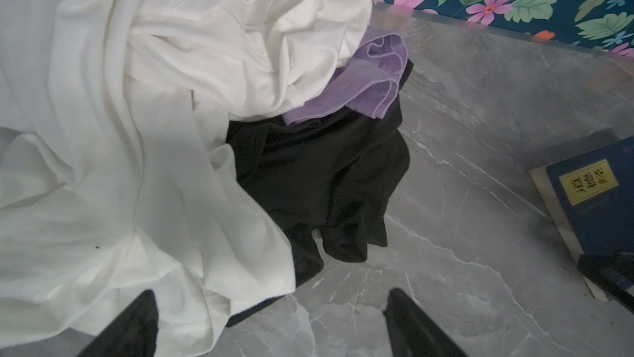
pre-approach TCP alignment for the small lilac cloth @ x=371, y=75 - right 3 inches, then up 2 inches
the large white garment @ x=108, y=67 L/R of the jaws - left
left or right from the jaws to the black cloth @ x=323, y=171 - right
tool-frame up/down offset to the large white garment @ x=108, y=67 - up 2 inches
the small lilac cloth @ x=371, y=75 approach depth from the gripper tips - 5 inches
